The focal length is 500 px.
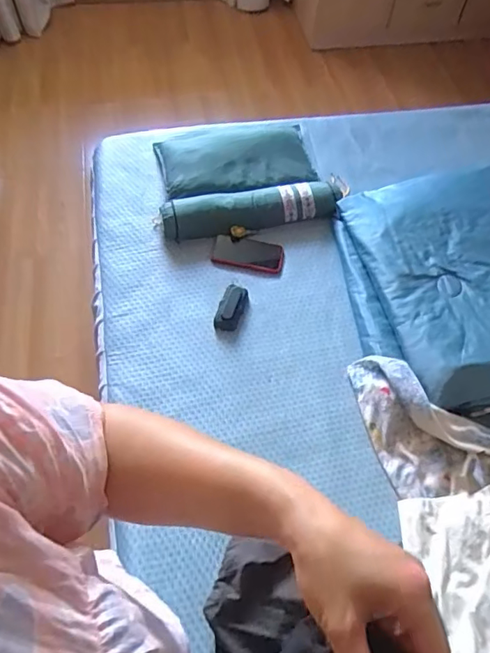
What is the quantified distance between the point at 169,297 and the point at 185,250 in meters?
0.129

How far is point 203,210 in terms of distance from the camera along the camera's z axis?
1.188 metres

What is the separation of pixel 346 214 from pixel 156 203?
0.462 m

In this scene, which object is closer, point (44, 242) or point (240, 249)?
point (240, 249)

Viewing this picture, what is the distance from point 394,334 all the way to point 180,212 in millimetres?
563

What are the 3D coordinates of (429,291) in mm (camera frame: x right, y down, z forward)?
(394, -78, 1052)

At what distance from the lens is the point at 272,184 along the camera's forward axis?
1243 mm

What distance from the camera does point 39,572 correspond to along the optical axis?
27.9 centimetres

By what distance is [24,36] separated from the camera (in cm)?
229.4

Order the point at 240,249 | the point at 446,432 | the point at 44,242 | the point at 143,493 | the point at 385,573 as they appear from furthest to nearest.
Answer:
the point at 44,242 > the point at 240,249 > the point at 446,432 > the point at 143,493 > the point at 385,573

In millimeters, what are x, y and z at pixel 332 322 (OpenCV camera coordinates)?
(193, -14, 1098)

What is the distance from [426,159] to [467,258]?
51.2cm

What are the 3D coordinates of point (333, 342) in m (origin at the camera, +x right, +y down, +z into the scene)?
(0.190, 0.029, 1.067)

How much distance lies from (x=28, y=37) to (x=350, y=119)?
1815mm

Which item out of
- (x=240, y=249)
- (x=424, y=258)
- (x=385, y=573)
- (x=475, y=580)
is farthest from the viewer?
(x=240, y=249)

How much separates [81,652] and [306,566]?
127mm

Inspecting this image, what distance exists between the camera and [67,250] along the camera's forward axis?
6.302 ft

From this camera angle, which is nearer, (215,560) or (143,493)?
(143,493)

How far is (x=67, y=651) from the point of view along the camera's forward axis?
280 millimetres

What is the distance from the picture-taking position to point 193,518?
0.393m

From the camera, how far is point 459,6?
2.147 m

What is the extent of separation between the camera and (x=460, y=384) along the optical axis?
3.150ft

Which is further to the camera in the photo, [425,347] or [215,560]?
[425,347]
